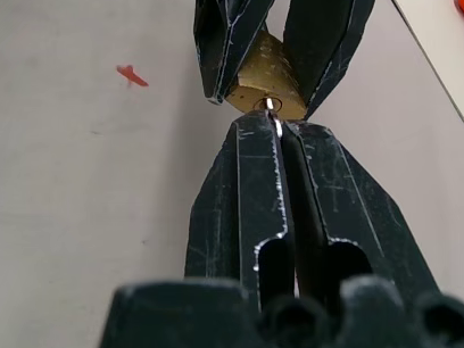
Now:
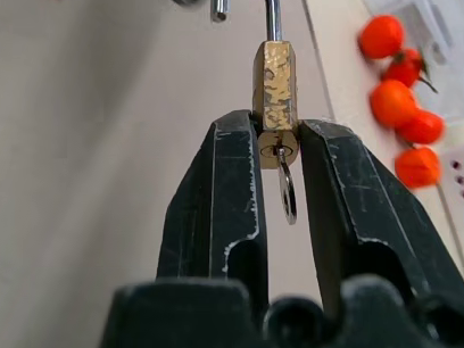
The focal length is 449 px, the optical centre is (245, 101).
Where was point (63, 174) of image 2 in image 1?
hidden
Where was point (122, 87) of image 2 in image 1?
hidden
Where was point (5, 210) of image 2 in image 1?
hidden
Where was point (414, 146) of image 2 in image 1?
out of view
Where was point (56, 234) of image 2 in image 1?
hidden
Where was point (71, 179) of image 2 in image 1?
hidden
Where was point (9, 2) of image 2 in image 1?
[107, 106]
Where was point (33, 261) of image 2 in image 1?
hidden
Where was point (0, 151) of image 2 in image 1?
[135, 246]
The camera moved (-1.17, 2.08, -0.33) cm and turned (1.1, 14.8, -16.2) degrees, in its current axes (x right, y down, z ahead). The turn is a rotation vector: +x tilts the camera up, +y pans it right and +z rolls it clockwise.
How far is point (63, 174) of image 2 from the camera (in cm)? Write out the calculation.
In image 1: hidden, so can't triangulate
Estimated depth ≈ 16.4 cm
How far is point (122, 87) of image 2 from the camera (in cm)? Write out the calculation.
In image 1: hidden, so can't triangulate
Estimated depth ≈ 19.9 cm
